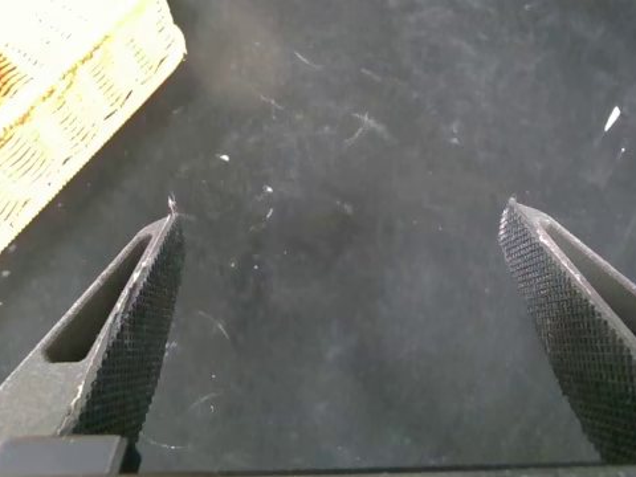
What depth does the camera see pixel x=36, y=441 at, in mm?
61
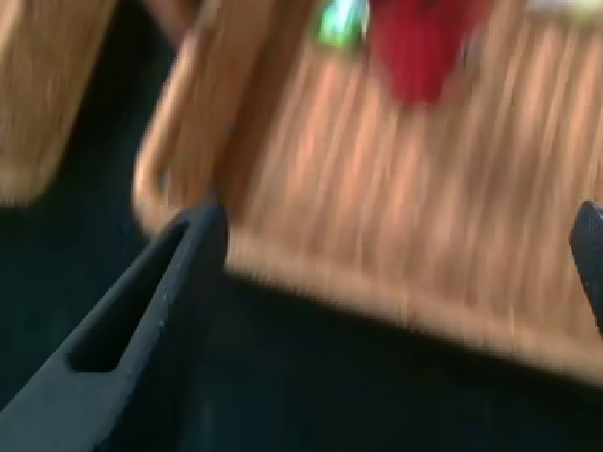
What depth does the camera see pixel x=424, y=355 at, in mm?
264
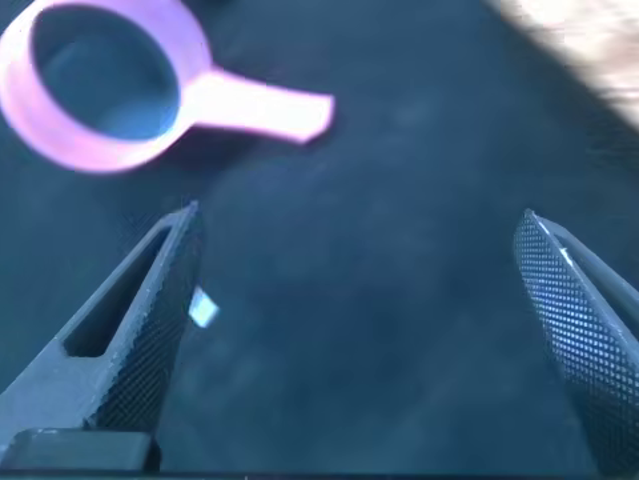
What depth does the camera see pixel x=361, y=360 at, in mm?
265
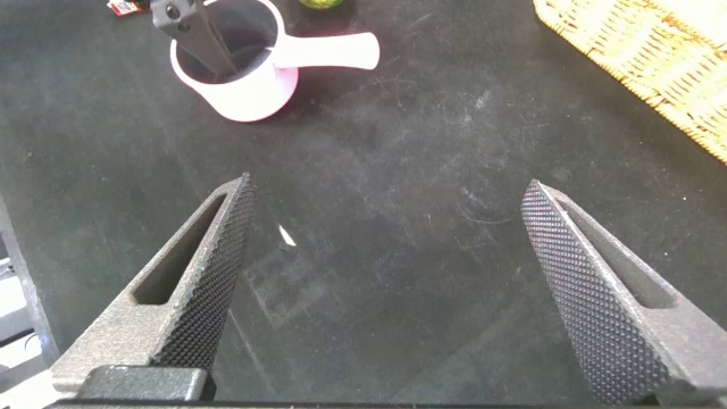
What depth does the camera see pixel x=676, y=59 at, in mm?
231
